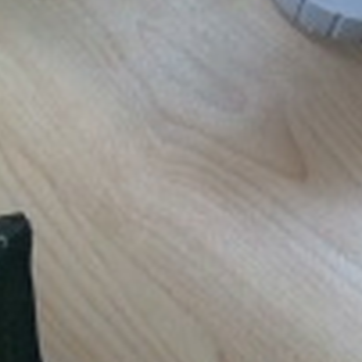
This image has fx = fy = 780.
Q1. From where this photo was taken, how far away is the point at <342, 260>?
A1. About 20.7 cm from the camera.

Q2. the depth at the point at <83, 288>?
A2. Looks like 20.8 cm.

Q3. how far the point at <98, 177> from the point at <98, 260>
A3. Around 2.2 cm.

